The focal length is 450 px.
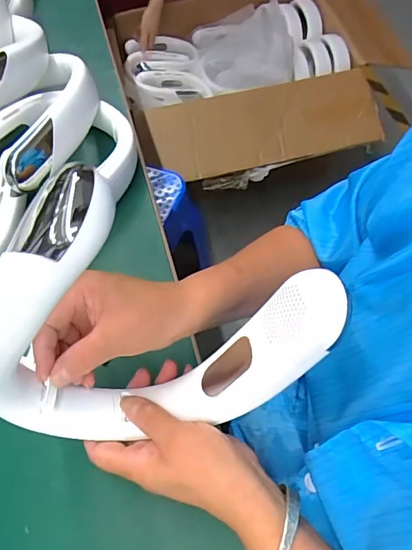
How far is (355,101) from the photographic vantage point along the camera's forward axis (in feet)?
3.767

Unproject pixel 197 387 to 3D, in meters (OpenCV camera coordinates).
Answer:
(-0.007, 0.084, 0.338)

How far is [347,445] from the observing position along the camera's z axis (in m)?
0.284

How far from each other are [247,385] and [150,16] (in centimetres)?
144.0

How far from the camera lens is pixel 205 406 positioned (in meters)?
0.328

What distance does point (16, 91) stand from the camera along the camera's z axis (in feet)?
1.708

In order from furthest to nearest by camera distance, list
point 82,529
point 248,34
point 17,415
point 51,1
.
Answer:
point 248,34 > point 51,1 > point 82,529 > point 17,415

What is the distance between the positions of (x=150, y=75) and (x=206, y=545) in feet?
4.050

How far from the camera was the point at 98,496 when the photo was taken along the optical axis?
0.374 metres

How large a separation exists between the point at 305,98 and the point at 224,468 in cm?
105.5

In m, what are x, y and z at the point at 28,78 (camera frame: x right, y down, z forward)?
(-0.213, -0.234, 0.524)

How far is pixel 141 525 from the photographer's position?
366 millimetres

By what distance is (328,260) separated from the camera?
412mm

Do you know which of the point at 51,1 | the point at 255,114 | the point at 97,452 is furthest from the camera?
the point at 255,114

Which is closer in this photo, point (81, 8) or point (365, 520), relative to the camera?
point (365, 520)

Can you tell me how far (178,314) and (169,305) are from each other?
0.012 metres

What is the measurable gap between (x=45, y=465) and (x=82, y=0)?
2.558 feet

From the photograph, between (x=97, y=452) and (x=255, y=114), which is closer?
(x=97, y=452)

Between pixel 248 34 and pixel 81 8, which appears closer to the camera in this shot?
pixel 81 8

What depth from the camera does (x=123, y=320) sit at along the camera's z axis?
1.023 feet

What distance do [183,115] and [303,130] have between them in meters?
0.300

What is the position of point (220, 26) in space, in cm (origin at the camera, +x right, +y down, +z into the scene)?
(4.4, -81.6, 149.4)

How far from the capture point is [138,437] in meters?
0.345
